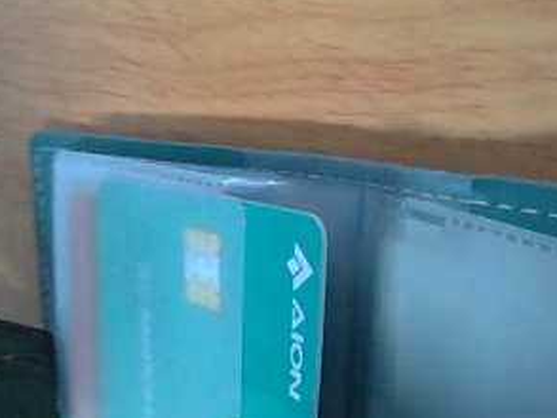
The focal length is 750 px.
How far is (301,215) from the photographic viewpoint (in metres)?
0.089

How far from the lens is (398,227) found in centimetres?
9.4

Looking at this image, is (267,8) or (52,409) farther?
(52,409)

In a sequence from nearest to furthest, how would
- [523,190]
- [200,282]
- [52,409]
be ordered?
[523,190] → [200,282] → [52,409]

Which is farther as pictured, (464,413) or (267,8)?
(267,8)

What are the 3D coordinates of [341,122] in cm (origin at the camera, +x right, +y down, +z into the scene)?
(0.9, -1.2, 10.3)

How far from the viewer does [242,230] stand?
0.317 ft

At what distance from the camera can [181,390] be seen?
110 millimetres

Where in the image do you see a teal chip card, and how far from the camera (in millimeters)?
[181, 379], 110 millimeters

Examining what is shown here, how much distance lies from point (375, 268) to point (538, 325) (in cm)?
2.3

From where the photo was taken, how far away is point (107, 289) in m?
0.122

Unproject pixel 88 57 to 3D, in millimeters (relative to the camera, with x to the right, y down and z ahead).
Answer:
(-35, -28, 139)

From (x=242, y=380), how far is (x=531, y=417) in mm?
37

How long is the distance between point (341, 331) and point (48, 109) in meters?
0.084

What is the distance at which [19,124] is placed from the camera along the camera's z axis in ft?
0.522

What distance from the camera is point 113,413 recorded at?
0.125 m

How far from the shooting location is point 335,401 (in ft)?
0.327
